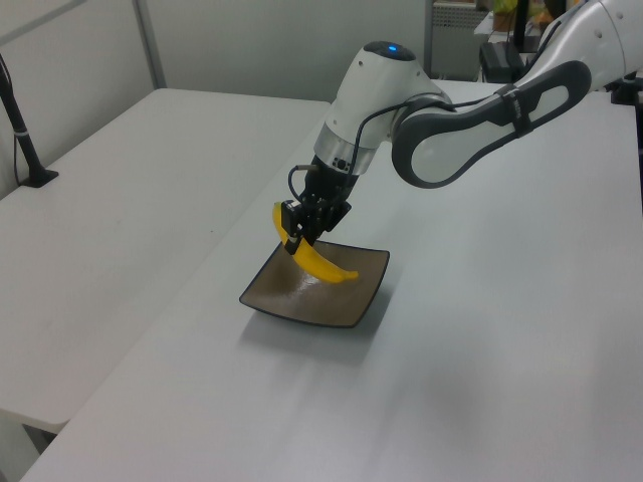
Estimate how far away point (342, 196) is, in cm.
92.0
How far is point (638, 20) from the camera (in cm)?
75.1
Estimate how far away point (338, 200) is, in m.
0.921
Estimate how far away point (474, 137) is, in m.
0.769
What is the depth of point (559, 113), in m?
0.774
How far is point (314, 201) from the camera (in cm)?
93.4
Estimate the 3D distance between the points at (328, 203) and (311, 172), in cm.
6.7
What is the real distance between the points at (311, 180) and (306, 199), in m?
0.031
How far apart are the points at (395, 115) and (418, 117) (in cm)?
7.1
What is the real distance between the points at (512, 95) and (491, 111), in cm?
3.1
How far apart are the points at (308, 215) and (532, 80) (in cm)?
37.6
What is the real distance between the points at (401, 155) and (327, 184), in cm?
14.9
